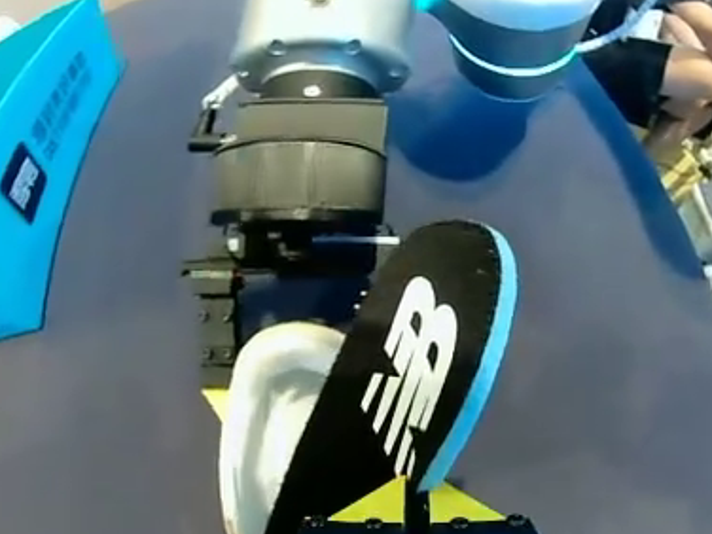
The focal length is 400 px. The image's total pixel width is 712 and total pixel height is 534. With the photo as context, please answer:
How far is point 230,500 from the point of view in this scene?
0.14 meters

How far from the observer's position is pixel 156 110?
386 mm

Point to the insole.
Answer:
[394, 375]

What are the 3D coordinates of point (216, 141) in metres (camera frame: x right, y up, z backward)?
(-0.076, 0.069, -0.200)

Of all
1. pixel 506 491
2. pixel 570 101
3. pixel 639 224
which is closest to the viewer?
pixel 506 491

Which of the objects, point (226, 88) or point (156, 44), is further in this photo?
point (156, 44)

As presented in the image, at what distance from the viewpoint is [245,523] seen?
14.4 centimetres

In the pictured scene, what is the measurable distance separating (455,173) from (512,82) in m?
0.10

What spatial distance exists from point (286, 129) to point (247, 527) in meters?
0.17

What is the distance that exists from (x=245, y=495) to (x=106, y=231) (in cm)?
27.5

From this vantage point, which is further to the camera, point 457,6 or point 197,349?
point 197,349

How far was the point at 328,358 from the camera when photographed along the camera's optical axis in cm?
15.2

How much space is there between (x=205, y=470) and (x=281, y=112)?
0.708 feet

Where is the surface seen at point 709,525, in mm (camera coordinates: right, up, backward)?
(299, -215, -186)

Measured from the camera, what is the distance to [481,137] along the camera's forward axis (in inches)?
14.43

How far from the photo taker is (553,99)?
1.347 ft

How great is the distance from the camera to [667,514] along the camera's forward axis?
19.9 centimetres

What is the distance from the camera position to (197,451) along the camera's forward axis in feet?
0.76
